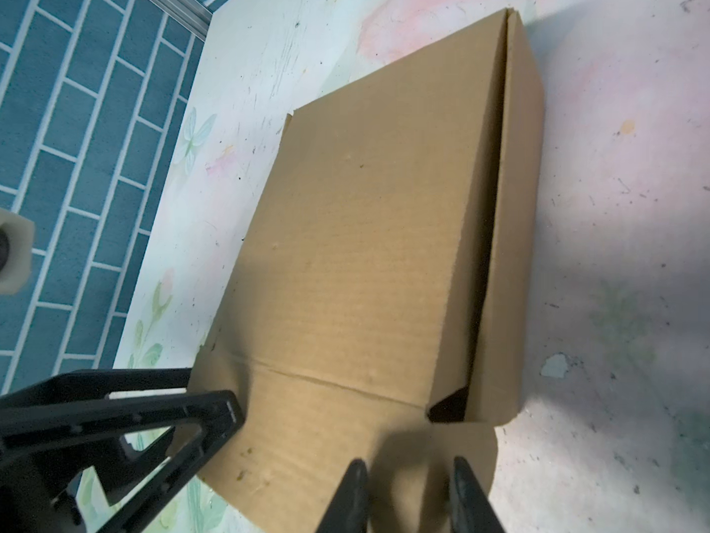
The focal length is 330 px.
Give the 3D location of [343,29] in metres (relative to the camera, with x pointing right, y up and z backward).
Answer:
(-0.008, 0.204, -0.327)

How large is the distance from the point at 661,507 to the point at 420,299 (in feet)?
0.369

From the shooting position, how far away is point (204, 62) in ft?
1.905

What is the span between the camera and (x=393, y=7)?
0.927 ft

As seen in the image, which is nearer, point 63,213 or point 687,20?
point 687,20

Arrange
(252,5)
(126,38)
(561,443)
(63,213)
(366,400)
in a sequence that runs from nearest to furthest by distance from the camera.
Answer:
(366,400), (561,443), (252,5), (63,213), (126,38)

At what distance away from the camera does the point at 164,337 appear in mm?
433

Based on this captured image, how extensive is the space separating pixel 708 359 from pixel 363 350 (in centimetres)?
12.5

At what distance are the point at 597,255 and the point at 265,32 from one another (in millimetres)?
458

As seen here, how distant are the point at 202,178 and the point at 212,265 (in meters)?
0.137

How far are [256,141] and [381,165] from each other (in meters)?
0.277

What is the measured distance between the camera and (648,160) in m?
0.131

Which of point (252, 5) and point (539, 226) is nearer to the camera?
point (539, 226)

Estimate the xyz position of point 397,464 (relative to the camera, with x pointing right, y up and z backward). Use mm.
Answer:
(12, -52, -91)

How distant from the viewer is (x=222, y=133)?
1.515ft

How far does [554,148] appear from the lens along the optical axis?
0.529ft

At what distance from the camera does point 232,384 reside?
164 mm

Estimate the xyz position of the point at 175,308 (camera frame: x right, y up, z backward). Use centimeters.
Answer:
(-20.6, -4.8, -43.1)

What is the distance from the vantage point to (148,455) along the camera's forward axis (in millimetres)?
192

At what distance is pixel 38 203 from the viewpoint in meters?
0.522

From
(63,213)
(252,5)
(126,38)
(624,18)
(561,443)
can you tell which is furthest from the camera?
(126,38)

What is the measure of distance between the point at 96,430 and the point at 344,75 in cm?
28.8

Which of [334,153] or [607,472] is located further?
[334,153]
